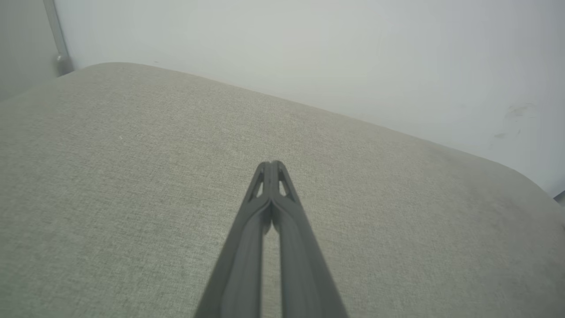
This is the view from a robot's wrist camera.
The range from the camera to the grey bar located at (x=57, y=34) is 59.2 cm.
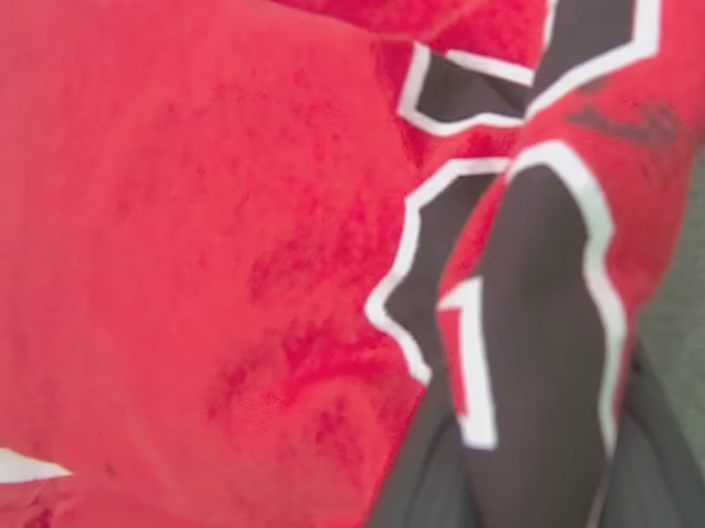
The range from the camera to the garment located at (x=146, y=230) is 15.1 cm.
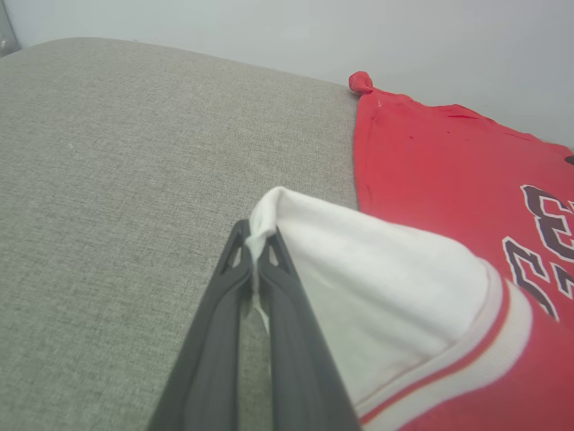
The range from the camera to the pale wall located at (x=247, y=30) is 51.4 cm.
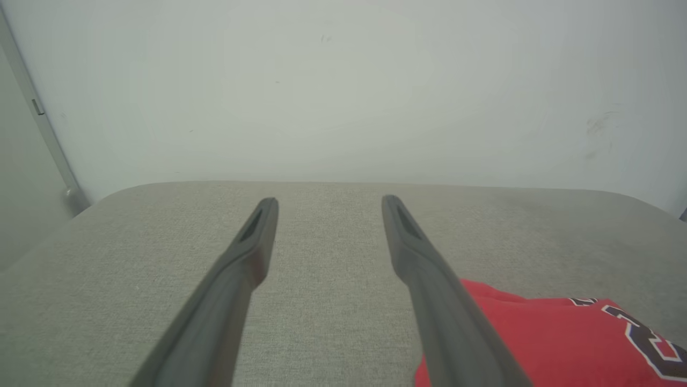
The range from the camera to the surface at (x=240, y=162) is 67.9 cm.
